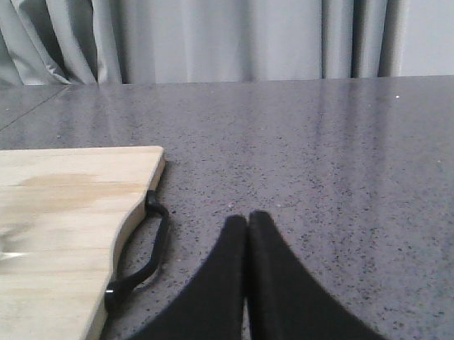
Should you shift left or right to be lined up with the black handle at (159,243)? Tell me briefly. Easy: left.
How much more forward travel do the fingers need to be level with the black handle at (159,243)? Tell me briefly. 12.0cm forward.
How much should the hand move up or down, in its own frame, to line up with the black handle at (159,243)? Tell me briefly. The gripper should go 8.5cm down.
